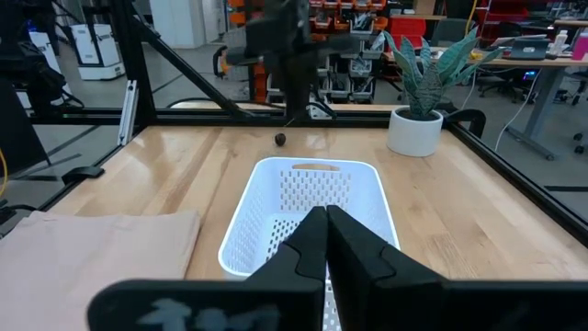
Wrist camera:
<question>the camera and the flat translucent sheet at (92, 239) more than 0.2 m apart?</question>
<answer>Yes</answer>
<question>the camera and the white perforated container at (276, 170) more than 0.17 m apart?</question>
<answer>Yes</answer>
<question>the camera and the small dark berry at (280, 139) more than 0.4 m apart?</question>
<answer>Yes</answer>
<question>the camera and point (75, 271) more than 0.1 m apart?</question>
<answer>Yes</answer>
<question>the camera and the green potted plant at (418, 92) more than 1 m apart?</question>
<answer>No</answer>
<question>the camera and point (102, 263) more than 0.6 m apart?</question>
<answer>No</answer>
